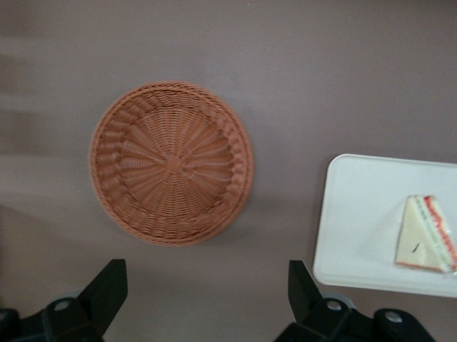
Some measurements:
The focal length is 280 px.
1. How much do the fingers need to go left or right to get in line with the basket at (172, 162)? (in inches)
left by 3.8
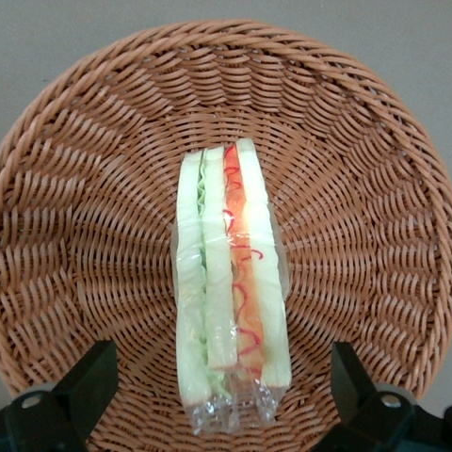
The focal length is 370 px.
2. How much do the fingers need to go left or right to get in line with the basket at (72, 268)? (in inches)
left by 4.6
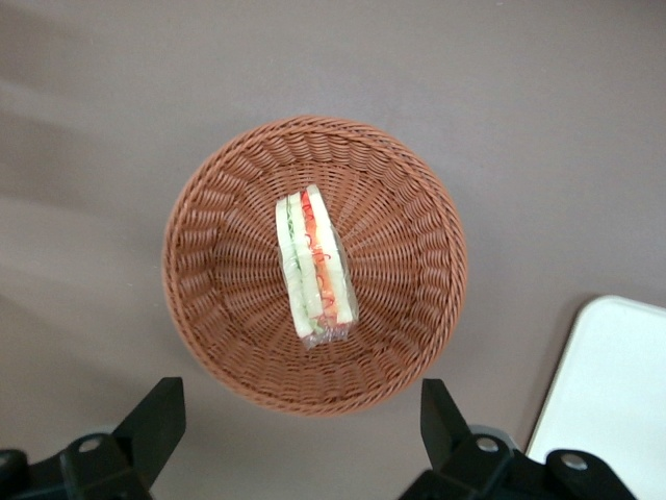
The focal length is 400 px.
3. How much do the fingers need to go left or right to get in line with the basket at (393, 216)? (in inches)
right by 2.9
